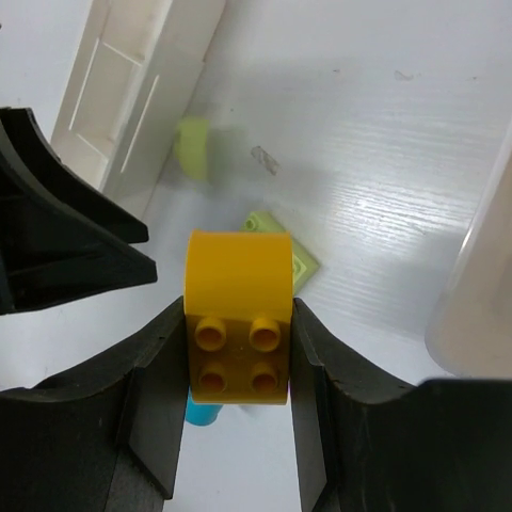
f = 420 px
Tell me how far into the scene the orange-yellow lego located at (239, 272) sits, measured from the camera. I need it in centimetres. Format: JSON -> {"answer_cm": 12.3}
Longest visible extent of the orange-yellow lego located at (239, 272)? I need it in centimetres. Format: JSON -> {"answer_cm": 5.3}
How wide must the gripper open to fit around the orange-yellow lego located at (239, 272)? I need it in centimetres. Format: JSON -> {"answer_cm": 3.1}
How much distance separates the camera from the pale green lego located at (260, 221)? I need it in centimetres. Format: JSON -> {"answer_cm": 31.6}
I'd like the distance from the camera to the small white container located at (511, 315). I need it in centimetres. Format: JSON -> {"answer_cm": 24.1}
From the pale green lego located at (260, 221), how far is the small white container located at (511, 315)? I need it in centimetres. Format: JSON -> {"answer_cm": 17.4}
